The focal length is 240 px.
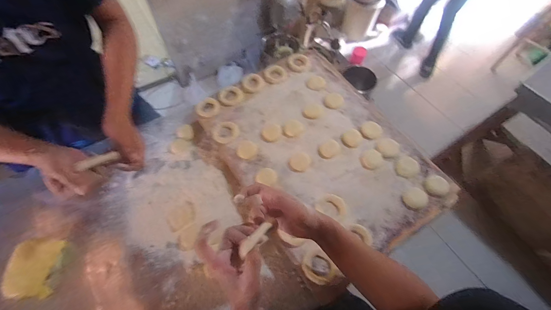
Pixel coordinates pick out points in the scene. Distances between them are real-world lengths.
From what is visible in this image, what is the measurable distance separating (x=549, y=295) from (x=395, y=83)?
72.83 inches

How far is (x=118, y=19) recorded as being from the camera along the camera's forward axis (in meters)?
0.572

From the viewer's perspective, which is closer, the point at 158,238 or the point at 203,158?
the point at 158,238

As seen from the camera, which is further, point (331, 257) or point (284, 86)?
point (284, 86)

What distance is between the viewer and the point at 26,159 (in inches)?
17.58

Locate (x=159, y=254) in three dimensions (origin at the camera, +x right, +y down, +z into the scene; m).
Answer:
(-0.263, 0.225, 0.552)

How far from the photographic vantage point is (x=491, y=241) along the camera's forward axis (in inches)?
62.13

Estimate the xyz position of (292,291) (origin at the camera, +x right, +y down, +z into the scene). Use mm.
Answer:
(36, 291, 521)

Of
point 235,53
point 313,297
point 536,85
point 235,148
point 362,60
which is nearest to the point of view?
point 313,297

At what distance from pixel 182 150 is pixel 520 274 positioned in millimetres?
2062

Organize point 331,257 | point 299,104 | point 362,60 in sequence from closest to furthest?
point 331,257, point 299,104, point 362,60

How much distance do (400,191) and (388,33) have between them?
8.097 feet

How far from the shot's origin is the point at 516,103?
1.165 metres

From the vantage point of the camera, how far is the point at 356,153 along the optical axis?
619mm

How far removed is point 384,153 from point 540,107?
3.193 feet

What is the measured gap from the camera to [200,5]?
1.613m

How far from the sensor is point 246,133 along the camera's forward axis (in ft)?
2.128

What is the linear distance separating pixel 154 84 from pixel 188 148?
1742 millimetres

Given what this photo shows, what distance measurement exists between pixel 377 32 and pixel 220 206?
2.587m

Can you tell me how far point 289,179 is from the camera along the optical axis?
589 mm

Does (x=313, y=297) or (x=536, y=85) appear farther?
(x=536, y=85)

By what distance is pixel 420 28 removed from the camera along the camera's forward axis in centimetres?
233.9

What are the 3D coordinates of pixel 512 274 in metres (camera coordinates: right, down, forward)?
(1.446, 0.730, 1.482)
